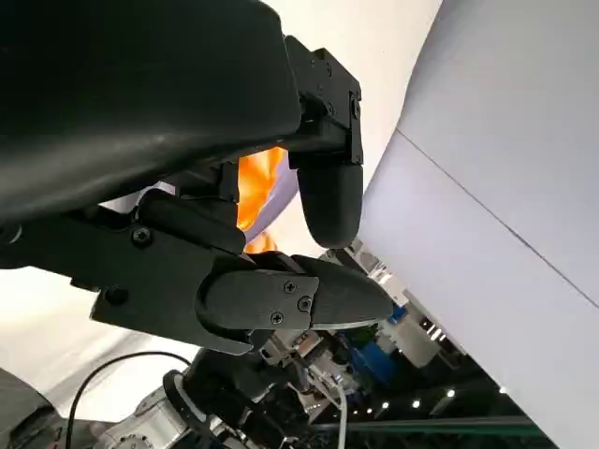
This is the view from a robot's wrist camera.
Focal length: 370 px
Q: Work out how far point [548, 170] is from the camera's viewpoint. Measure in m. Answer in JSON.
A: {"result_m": 0.455}
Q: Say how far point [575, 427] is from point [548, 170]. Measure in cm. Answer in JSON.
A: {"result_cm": 52.1}
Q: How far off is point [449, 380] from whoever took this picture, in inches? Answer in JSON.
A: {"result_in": 152.4}
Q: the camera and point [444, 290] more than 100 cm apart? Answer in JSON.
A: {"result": false}
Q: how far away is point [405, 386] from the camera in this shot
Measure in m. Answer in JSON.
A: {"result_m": 4.208}
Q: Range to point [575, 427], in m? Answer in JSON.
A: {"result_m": 0.663}
